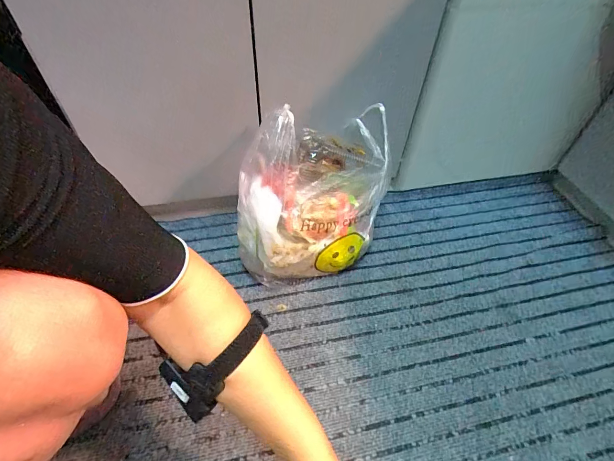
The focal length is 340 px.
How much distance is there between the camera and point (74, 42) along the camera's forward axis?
598mm

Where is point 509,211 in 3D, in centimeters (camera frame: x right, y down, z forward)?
(47.7, -4.6, 79.3)

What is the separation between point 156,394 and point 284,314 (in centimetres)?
22.8

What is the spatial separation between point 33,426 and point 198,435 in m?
0.311

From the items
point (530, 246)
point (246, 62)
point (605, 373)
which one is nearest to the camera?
point (246, 62)

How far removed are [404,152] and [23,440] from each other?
2.440 ft

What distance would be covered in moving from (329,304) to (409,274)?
17.6cm

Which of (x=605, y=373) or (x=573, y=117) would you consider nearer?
(x=605, y=373)

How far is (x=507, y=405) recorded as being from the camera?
0.513m

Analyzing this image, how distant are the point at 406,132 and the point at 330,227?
0.324 meters

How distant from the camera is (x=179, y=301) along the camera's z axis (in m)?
0.289

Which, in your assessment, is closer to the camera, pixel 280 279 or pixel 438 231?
pixel 280 279

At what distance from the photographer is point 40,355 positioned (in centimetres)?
19.9

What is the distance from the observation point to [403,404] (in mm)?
511

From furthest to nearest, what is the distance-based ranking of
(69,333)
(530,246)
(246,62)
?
(530,246), (246,62), (69,333)

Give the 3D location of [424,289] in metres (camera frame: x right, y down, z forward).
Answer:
(0.224, 0.112, 0.641)

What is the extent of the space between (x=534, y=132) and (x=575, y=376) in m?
0.544

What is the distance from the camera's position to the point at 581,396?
0.526 m

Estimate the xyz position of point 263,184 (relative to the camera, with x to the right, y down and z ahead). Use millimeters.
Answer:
(-69, -73, 533)

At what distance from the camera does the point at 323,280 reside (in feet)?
2.110

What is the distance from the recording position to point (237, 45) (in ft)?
1.525

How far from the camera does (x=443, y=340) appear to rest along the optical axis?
1.891 feet

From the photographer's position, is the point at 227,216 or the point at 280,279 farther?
the point at 227,216
